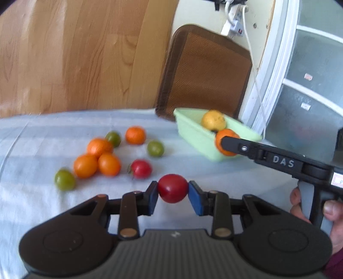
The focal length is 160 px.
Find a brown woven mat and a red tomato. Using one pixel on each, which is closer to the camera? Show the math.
Brown woven mat: at (205, 73), depth ~ 48.3 cm
Red tomato: at (173, 188), depth ~ 14.0 cm
Compare the depths: 14.0 < 48.3
Closer to the camera: red tomato
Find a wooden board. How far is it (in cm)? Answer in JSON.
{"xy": [75, 53], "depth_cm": 30.1}
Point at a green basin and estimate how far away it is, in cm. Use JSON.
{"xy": [194, 133], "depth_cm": 31.1}
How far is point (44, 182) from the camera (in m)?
0.15
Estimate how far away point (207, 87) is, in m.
0.52
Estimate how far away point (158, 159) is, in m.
0.27
